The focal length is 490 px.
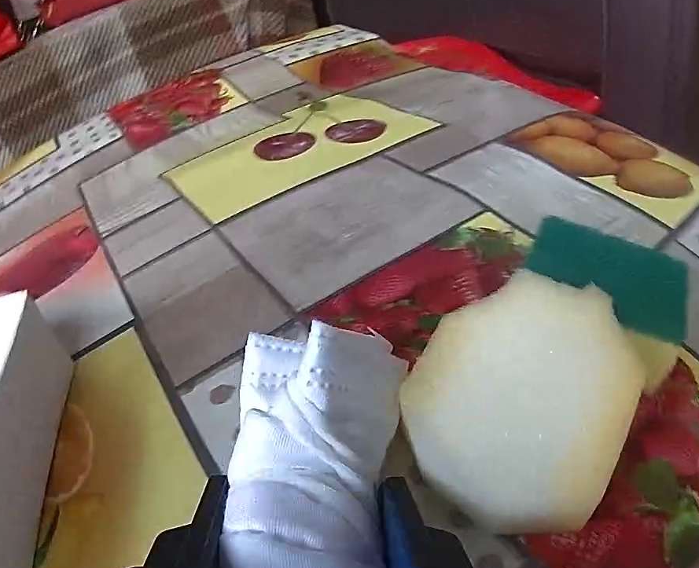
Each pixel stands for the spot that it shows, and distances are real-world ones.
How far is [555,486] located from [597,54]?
1.995 feet

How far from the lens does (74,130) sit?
39.5 centimetres

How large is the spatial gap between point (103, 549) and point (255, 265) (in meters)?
0.131

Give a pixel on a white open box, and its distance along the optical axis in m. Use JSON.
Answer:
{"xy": [12, 366], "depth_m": 0.128}

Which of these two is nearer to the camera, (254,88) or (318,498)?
(318,498)

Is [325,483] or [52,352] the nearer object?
[325,483]

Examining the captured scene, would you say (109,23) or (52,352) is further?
(109,23)

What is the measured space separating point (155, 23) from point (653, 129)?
600mm

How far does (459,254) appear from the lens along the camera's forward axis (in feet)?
0.642

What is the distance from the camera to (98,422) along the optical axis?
152 mm

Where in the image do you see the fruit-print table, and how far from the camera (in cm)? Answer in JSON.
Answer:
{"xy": [311, 217], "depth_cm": 23.2}

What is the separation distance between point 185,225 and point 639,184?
0.242m

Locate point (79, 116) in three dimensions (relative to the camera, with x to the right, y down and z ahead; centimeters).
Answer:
(-32.7, -22.7, 51.7)

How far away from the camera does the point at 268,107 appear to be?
36.6cm

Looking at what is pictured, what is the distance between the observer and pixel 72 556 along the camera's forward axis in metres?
0.111

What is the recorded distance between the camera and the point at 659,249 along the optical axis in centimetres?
18.5

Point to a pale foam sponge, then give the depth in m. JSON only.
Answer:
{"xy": [524, 405], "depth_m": 0.107}

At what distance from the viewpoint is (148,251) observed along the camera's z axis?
233mm

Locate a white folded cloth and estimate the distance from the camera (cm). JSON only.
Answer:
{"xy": [311, 429], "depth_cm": 10.1}

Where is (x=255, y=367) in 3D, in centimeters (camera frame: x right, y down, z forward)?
(-2.2, 1.9, 11.0)

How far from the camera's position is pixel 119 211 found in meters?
0.271
